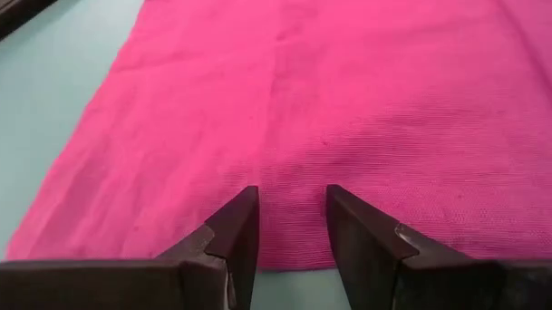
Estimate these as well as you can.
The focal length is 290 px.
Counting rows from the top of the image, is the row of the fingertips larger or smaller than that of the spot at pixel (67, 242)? The row number is smaller for the fingertips.
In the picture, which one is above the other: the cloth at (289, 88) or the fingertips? The cloth at (289, 88) appears above the fingertips in the picture.
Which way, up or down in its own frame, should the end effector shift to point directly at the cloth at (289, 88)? To aim directly at the cloth at (289, 88), the end effector must shift, in its own frame, up.
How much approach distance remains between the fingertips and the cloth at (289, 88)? In the gripper's forward direction, the gap from the tips to the cloth at (289, 88) measures 5.8 centimetres.
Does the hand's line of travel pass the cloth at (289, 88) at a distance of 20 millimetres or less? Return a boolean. false
